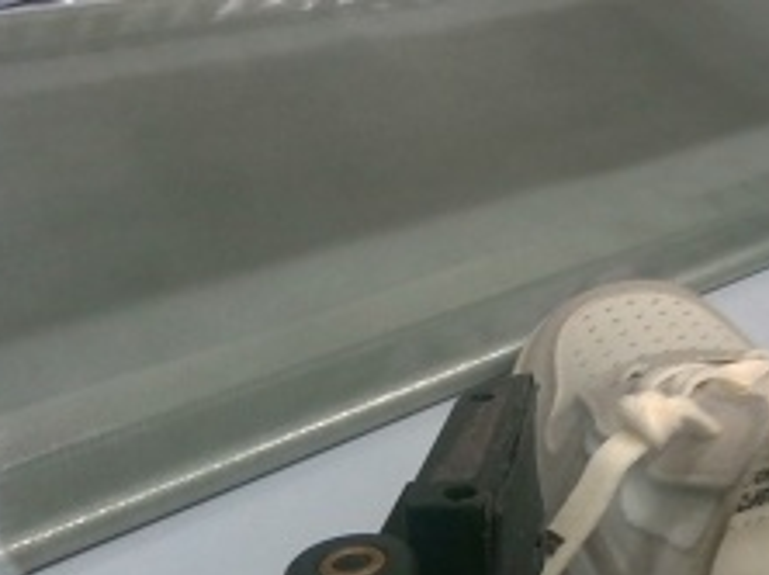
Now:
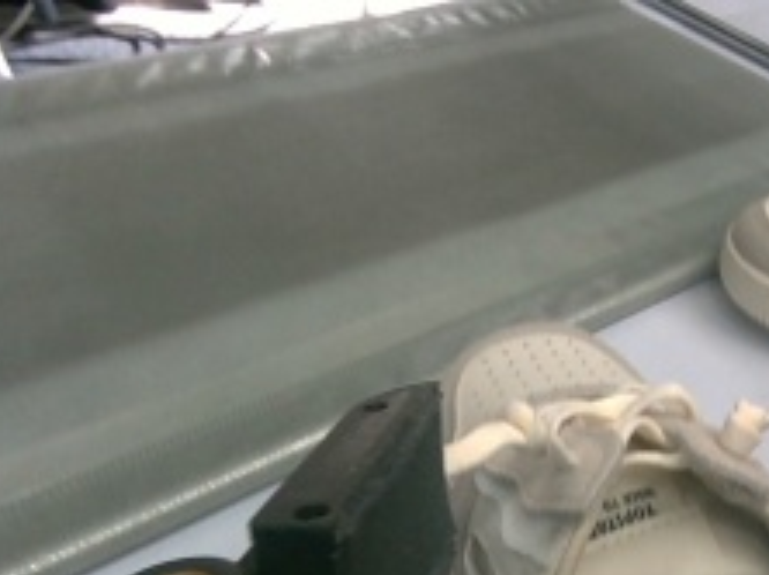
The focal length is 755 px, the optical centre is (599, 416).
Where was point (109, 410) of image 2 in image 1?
[182, 350]
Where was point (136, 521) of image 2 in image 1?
[210, 470]
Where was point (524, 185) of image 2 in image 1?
[617, 139]
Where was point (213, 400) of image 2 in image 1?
[290, 346]
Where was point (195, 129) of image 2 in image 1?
[275, 64]
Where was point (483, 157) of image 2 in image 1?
[573, 108]
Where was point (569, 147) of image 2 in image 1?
[664, 102]
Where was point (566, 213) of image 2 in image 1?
[661, 171]
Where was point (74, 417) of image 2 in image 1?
[146, 355]
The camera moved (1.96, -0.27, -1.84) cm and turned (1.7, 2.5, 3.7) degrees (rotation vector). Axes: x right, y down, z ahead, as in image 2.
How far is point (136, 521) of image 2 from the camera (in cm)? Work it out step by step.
In image 1: (210, 470)
Lens distortion: small
Without the rotation = (210, 470) rotated by (-1.7, -2.5, -3.7) degrees = (171, 521)
Parallax in x = 171 - 136 = 35 px
Pixels from centre = 171 - 599 = -428 px
Depth = (focal length * move right - pixels from centre * move ahead) / parallax = (755 * 1.96 - (-428) * (-1.84)) / 35 = (1479.8 - 787.52) / 35 = 692.28 / 35 = 19.8 cm
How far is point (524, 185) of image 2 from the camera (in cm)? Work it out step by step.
In image 1: (617, 139)
Lens distortion: small
Without the rotation = (617, 139) rotated by (-1.7, -2.5, -3.7) degrees = (567, 165)
Parallax in x = 567 - 524 = 43 px
Pixels from centre = 567 - 599 = -32 px
Depth = (focal length * move right - pixels from centre * move ahead) / parallax = (755 * 1.96 - (-32) * (-1.84)) / 43 = (1479.8 - 58.88) / 43 = 1420.92 / 43 = 33.0 cm
